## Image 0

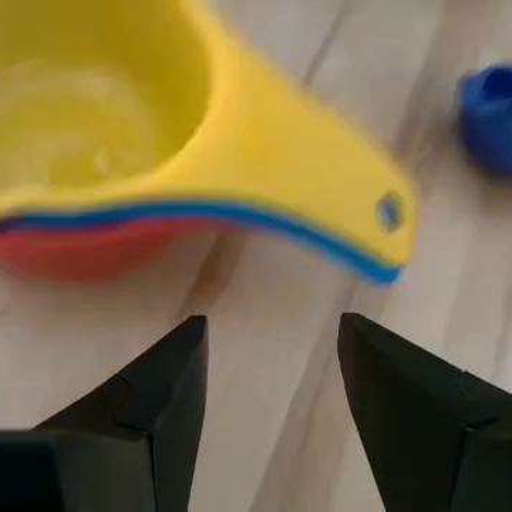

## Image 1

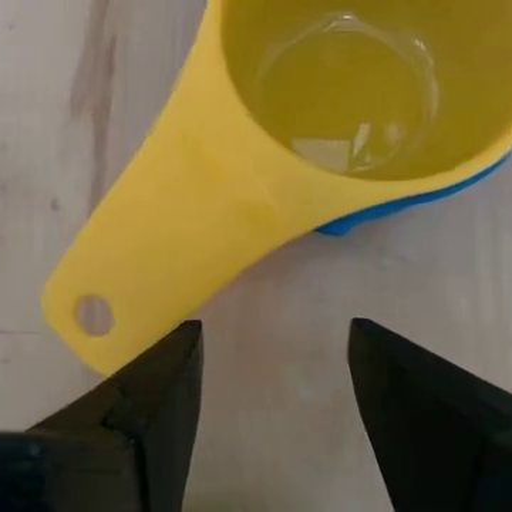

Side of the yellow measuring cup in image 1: right.
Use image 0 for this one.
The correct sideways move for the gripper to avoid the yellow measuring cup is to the right.
